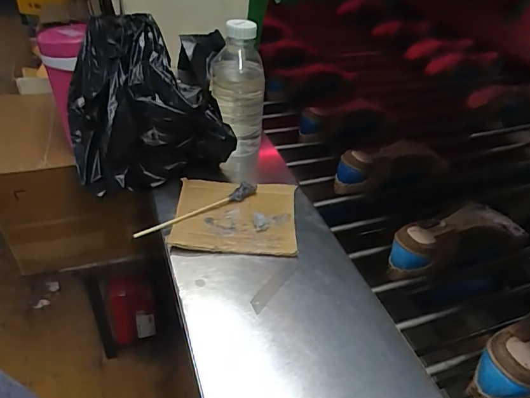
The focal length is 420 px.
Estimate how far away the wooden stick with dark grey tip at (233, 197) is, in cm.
60.3
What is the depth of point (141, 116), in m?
0.558
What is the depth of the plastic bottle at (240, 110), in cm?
74.6
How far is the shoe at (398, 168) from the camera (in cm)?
77.1
